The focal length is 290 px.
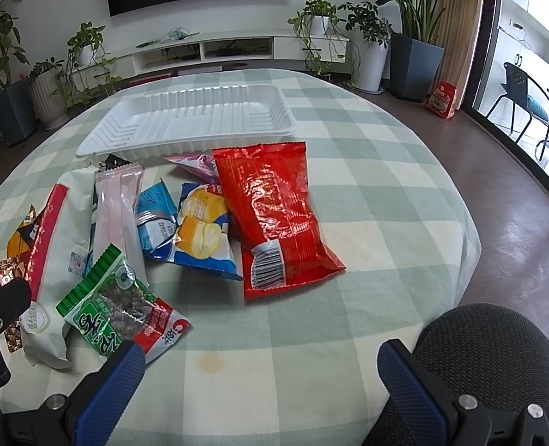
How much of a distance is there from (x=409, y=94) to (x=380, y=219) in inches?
86.53

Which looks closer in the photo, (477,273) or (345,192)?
(345,192)

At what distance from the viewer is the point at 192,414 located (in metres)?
0.128

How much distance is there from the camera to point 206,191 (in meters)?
0.223

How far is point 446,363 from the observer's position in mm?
122

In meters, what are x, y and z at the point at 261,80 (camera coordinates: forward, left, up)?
(0.538, 0.024, 0.299)

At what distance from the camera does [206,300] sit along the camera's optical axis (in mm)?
184

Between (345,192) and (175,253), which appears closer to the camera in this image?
(175,253)

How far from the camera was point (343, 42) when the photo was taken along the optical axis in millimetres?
1680

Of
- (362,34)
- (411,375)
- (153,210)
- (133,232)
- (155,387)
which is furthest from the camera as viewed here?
(362,34)

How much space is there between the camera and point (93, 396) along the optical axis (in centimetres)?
5.7

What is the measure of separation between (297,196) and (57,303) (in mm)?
186

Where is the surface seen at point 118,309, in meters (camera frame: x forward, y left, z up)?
(0.149, 0.096, -0.051)

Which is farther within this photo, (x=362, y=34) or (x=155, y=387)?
(x=362, y=34)

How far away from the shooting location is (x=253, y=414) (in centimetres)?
13.1

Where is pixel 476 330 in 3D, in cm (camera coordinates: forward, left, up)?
(12.7, -12.1, -5.8)

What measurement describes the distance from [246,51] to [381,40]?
0.993m

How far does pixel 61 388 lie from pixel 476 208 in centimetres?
150.6

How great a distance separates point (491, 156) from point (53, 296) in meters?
2.300

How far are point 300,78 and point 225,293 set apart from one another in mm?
536

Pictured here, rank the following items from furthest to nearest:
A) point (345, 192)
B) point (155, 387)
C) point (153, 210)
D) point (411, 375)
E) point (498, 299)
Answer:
point (498, 299) > point (345, 192) > point (153, 210) > point (155, 387) > point (411, 375)

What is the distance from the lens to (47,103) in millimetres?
1528

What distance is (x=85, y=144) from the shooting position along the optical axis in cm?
30.9
